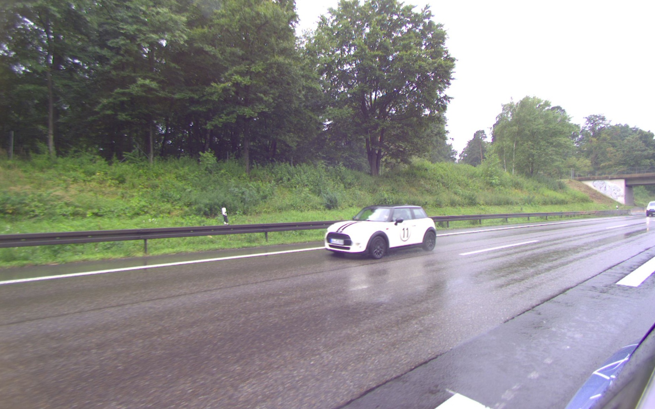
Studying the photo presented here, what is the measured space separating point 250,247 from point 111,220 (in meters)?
4.74

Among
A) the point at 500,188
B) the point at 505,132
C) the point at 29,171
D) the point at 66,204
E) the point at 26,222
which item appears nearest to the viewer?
the point at 26,222

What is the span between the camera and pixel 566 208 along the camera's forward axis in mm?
37578

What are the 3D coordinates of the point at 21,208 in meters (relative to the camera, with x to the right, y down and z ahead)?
(-9.19, 0.10, 10.44)

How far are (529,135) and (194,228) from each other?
50.0 metres

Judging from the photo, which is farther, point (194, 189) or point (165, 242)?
point (194, 189)

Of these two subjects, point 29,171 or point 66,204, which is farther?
point 29,171

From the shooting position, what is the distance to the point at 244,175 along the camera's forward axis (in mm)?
19137

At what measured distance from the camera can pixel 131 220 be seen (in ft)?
39.0

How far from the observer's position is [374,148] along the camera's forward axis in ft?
95.9

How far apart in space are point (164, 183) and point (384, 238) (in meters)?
10.4

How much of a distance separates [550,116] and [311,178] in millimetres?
43236

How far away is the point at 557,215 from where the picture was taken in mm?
32611

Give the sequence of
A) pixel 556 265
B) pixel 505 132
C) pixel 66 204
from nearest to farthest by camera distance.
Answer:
pixel 556 265
pixel 66 204
pixel 505 132

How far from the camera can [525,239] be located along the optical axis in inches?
547

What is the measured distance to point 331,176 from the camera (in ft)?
76.4

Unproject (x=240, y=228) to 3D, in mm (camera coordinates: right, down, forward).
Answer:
(-2956, 787, 11927)

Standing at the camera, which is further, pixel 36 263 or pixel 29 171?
pixel 29 171

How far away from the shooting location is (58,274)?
909 cm

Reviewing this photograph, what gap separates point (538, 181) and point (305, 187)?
36.2 metres

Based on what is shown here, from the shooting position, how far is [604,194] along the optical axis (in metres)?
55.9

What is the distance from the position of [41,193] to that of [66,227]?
2074mm

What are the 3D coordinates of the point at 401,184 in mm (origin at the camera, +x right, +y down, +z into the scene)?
(5239, -1365, 25088)
